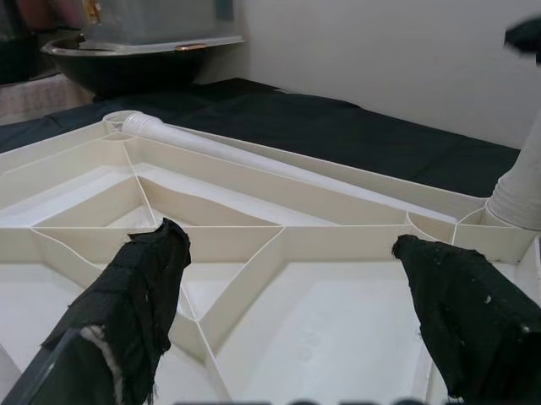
* **range offset point (x=458, y=232) behind point (x=491, y=318):** 17.8cm
* **range offset point (x=64, y=33) behind point (x=338, y=188):** 54.3cm
* **range offset point (x=275, y=232) behind point (x=428, y=336):** 16.3cm
* **point (x=355, y=272) depth:** 24.6cm
* **point (x=428, y=336) to point (x=275, y=232) straight line:** 16.8cm
* **distance between point (x=355, y=272) and point (x=491, y=318):** 18.4cm
